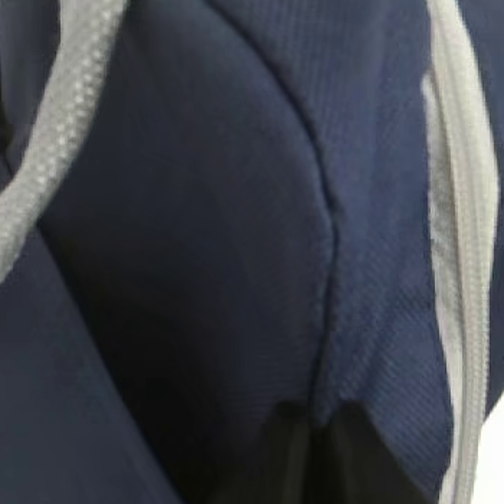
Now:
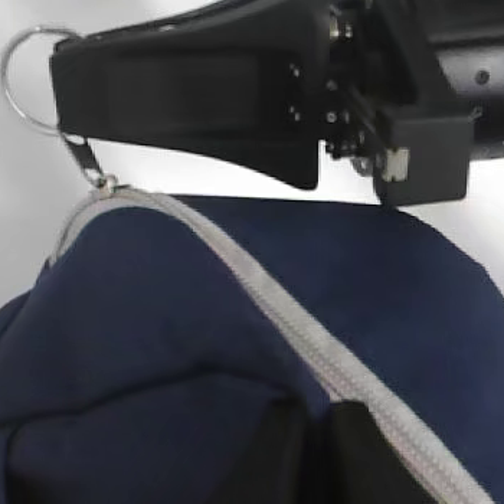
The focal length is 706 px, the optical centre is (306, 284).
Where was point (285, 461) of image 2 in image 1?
on the gripper
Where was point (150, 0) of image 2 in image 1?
out of view
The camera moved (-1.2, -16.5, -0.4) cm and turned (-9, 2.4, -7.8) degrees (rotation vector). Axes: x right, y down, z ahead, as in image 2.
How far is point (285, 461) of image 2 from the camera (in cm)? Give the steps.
Same point in image 1: it moves with the camera, so can't triangulate
Estimated depth ≈ 9.4 cm
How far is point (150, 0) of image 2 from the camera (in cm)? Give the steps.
Same point in image 1: out of view, so can't triangulate
Estimated depth ≈ 41.2 cm
